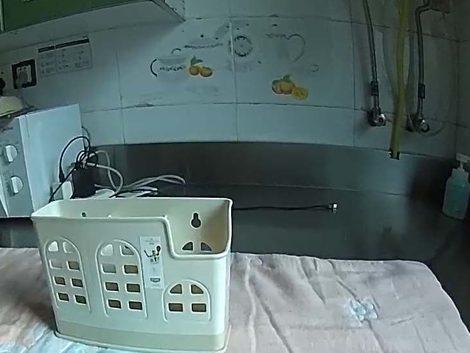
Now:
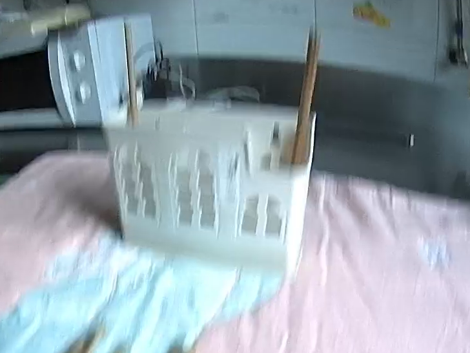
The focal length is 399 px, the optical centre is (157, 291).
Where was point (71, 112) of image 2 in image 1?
[4, 205]
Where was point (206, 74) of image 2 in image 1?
[132, 163]
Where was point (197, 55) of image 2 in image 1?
[123, 144]
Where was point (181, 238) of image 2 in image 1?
[112, 323]
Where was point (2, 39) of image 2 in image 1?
out of view
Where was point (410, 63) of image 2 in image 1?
[328, 130]
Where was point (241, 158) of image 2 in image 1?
[162, 243]
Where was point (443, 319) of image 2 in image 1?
out of view
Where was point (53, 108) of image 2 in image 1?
out of view
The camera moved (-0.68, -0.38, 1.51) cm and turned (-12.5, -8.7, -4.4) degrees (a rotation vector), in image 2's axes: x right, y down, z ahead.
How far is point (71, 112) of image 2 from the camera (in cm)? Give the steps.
Match in image 1: (4, 205)
Lens distortion: too large to triangulate
Depth: about 84.3 cm
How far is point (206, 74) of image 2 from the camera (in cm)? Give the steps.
Match in image 1: (132, 163)
Lens distortion: too large to triangulate
Depth: about 99.0 cm
